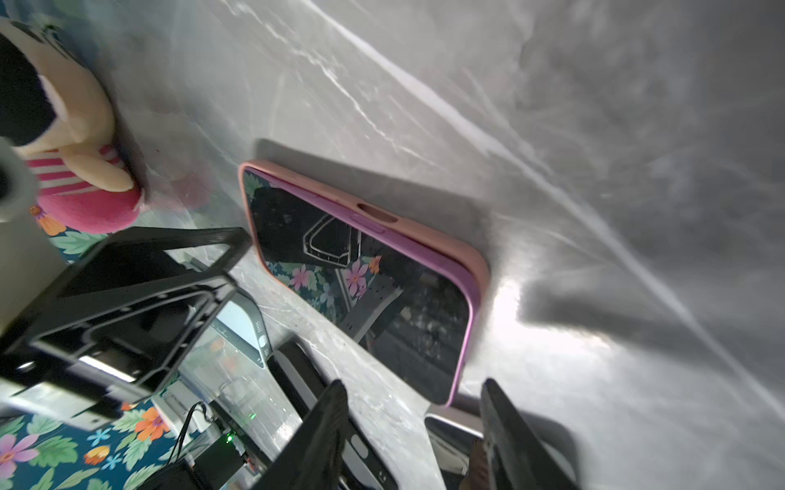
> The plush toy near (104,201) is the target. Which way does the pink phone case near (374,223) have to move in the image to reach it, right or left?
left
> Camera-relative depth: does the plush toy near (104,201) move closer or farther to get to the pink phone case near (374,223)?
closer
> To widen the gap from the pink phone case near (374,223), which vertical direction should the gripper move in the picture?
down
